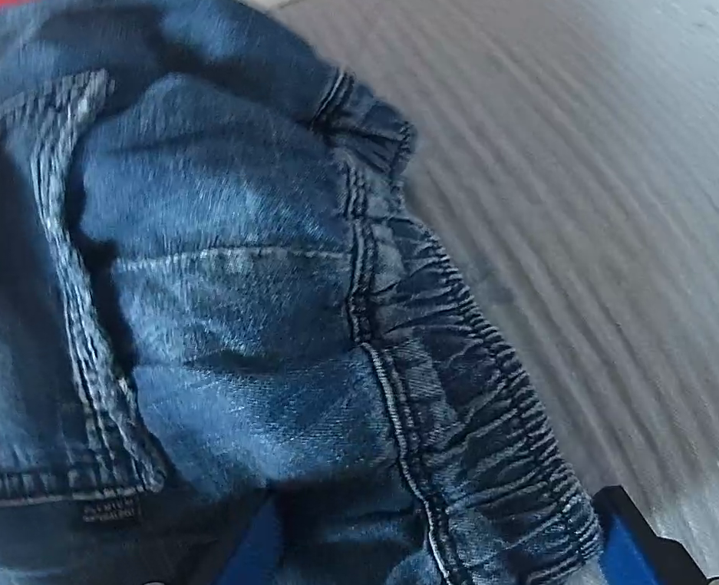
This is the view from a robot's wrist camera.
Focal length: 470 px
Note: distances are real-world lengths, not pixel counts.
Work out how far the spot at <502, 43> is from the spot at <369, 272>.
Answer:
That's roughly 6.4 inches.
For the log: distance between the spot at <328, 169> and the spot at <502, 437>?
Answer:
I get 3.3 inches.
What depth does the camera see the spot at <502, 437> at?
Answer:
4.1 inches from the camera.
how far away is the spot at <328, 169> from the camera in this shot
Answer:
Roughly 5.1 inches from the viewpoint.
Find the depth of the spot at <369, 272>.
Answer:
Close to 4.7 inches.
